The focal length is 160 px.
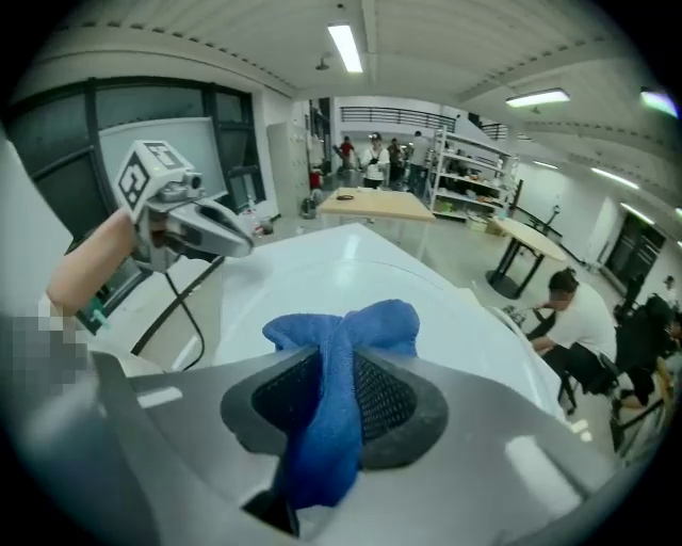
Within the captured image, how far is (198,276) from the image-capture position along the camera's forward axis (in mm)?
1630

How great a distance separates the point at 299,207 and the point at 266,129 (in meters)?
1.622

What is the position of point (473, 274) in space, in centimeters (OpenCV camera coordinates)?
(175.2, 9.8, 174.8)

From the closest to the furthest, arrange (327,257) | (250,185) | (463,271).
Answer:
(327,257) → (463,271) → (250,185)

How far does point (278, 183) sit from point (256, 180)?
0.527m

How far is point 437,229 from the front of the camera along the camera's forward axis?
108.08 inches

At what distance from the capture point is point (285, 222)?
2993 mm

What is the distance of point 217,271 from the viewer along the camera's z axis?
1856 millimetres

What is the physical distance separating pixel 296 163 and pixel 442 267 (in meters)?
3.045

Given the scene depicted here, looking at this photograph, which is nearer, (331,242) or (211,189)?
(331,242)

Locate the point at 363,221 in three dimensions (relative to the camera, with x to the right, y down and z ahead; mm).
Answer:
(440, -857, 2906)

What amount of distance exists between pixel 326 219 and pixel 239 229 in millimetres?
1270

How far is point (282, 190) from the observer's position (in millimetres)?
2860

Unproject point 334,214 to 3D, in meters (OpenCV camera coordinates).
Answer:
(-0.054, -0.449, 1.334)

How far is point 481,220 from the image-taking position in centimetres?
284.2

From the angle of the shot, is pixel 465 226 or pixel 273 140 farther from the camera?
pixel 465 226

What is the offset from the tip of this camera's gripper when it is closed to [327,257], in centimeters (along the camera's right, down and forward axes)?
(-1.4, -6.9, 15.1)

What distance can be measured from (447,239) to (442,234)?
0.662 ft

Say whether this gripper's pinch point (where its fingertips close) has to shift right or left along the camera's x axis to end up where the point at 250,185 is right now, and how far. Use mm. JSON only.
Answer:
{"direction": "left", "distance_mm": 1761}

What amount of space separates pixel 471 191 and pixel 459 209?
0.524m

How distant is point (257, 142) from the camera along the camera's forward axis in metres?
2.338

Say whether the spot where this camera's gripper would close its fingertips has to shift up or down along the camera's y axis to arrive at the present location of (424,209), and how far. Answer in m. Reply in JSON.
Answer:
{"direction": "up", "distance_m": 0.587}

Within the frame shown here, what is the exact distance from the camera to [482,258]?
2032 millimetres

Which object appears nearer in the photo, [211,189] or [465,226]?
[211,189]

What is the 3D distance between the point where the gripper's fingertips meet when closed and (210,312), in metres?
1.878

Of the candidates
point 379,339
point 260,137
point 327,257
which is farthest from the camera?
point 260,137

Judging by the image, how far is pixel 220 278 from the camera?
1.747m
